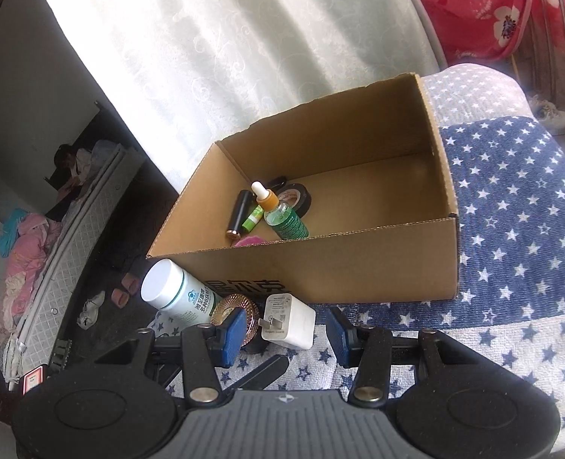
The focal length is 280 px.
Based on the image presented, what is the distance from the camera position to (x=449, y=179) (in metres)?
0.145

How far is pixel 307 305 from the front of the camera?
26.9 cm

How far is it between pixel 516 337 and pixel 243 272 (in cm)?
23.6

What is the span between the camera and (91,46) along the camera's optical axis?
1.057ft

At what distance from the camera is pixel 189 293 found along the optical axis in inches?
10.40

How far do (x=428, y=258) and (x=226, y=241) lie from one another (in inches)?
11.88

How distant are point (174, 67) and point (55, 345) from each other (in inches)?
66.55

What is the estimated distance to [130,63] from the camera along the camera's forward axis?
1.410ft

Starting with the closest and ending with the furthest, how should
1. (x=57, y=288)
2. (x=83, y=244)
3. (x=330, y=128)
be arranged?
(x=330, y=128), (x=57, y=288), (x=83, y=244)

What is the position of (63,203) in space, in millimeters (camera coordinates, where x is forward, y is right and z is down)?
(1864, -1866, -249)

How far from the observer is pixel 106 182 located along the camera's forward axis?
5.749 ft

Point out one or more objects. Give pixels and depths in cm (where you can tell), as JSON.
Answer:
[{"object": "adapter", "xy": [290, 320], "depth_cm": 22.1}, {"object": "dropper bottle", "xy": [283, 213], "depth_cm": 30.2}, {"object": "box", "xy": [364, 268], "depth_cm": 18.6}, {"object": "green tube", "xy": [253, 219], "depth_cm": 39.6}, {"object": "tape roll", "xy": [296, 200]}]

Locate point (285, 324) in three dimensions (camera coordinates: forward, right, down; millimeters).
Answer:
(220, 2, 77)

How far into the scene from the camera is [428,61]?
2.839 feet

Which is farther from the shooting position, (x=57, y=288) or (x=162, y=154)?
(x=57, y=288)

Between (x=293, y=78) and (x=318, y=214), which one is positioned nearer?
(x=318, y=214)

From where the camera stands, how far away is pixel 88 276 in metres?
1.613

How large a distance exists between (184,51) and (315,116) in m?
0.417
